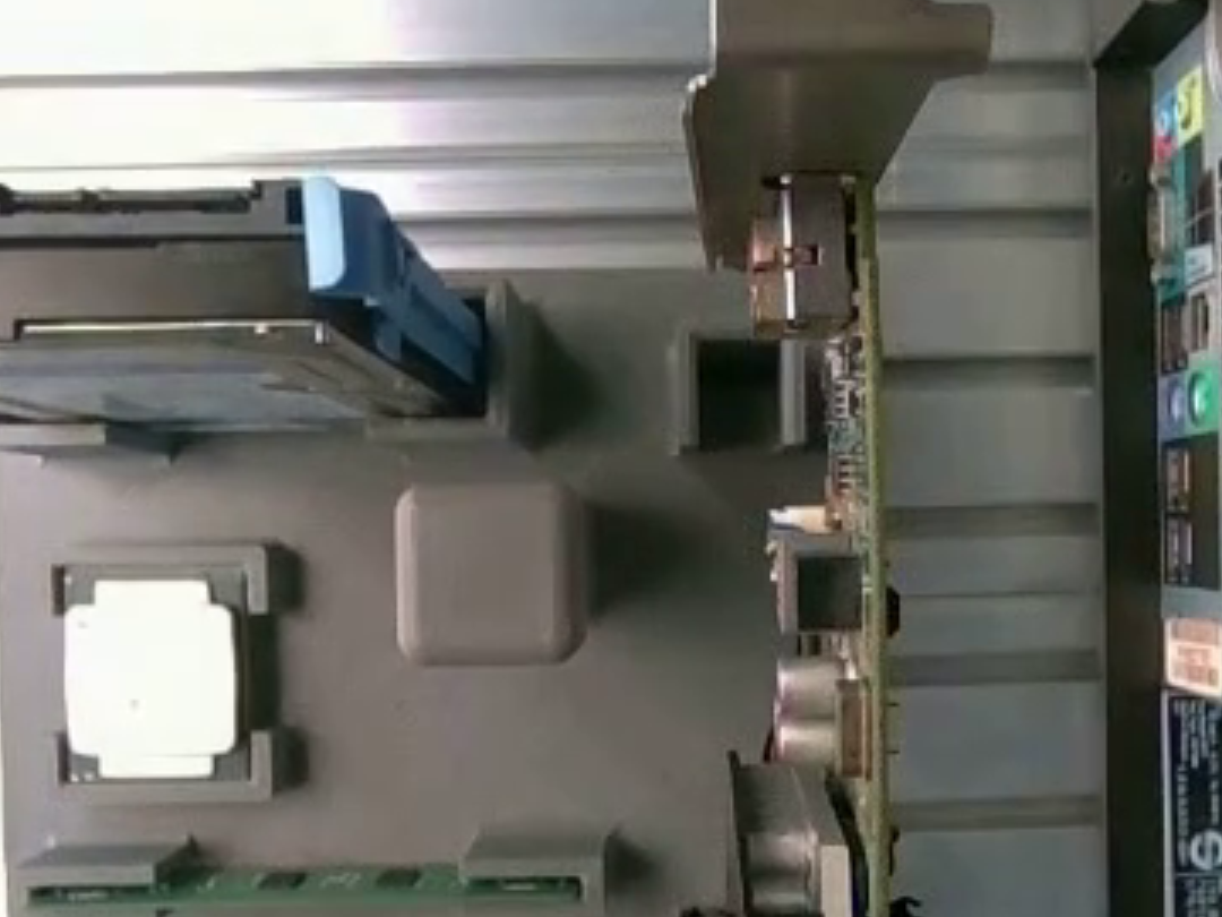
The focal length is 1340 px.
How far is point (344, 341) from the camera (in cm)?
21.3
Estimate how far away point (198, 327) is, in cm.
19.8
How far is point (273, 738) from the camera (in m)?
0.334
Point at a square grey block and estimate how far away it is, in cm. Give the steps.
Location: (490, 555)
Endpoints: (399, 576), (586, 570)
Apparent size = sqrt((586 - 399)^2 + (576 - 570)^2) = 187 px
True size ≈ 2.9 cm
Distance from the camera = focal length * true size / apparent size = 1340 * 2.9 / 187 = 20.8 cm
